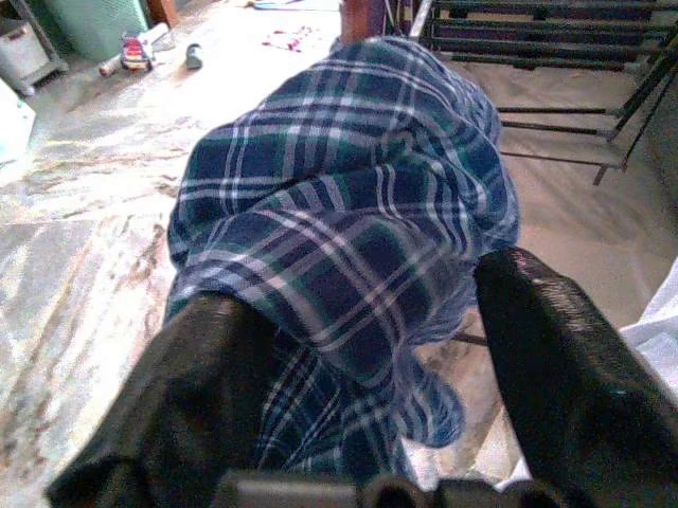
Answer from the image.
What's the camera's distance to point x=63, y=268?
Depth: 1.119 m.
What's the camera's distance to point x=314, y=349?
Depth: 0.078 m.
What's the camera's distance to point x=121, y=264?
Depth: 1.106 m.
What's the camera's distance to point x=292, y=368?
Depth: 0.093 m.
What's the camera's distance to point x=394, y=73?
Depth: 0.126 m.
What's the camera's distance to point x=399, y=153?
Depth: 0.115 m.
